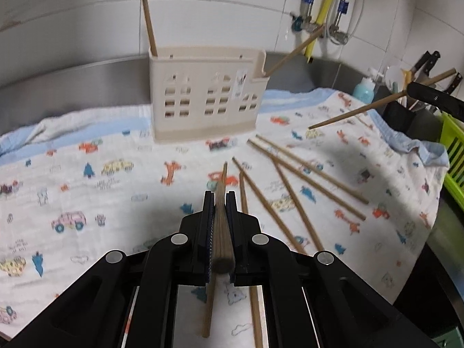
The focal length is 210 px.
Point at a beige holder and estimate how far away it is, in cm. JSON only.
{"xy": [206, 94], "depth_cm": 30.7}
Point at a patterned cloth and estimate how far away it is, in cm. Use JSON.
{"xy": [64, 190], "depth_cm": 23.0}
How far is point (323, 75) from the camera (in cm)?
61.1
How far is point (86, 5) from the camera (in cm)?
24.6
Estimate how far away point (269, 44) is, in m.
0.479
